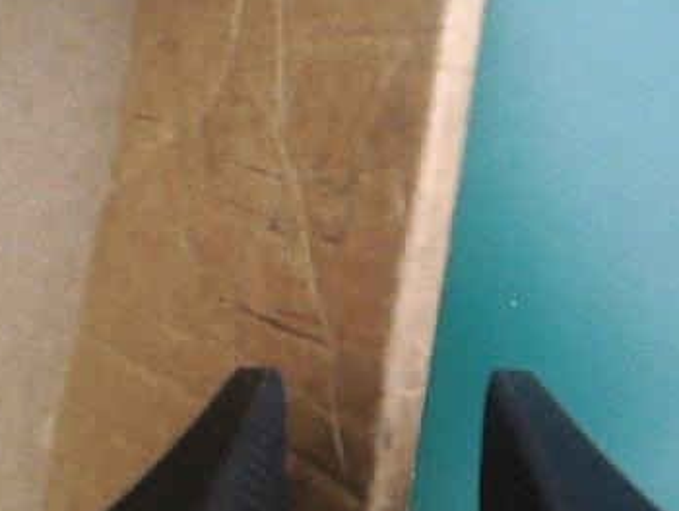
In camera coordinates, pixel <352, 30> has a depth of 127 mm.
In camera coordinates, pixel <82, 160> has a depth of 220 mm.
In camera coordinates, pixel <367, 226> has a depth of 121 mm.
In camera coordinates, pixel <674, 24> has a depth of 205 mm.
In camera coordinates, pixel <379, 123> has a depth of 120 mm.
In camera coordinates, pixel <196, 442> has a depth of 100 mm.
